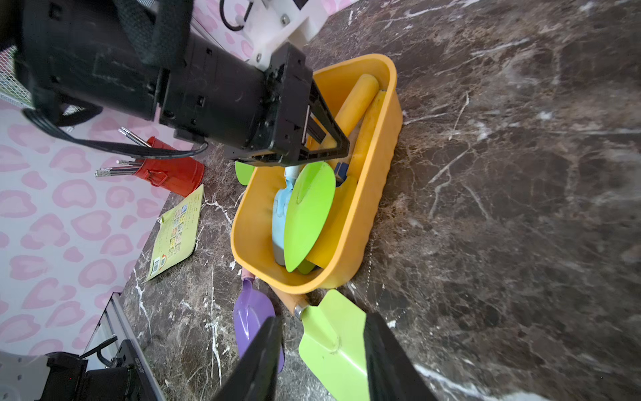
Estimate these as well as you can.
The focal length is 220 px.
Seen from the camera, the point at x=197, y=287 lies at a depth of 0.392 m.
The camera sees the purple shovel located at x=251, y=319 at a depth of 0.262 m.
The z-distance from the camera to the point at x=253, y=106 is 0.149 m.
The segment joining the point at x=497, y=33 and the lime shovel located at x=333, y=333 has a length of 0.335 m.
The lime shovel located at x=333, y=333 is at a depth of 0.211 m.
From the lens, the point at x=529, y=178 is about 0.179 m away.
The image puts the point at x=497, y=33 at a depth of 0.239 m.
The distance from the camera to the point at x=532, y=241 comes out to 0.165 m.
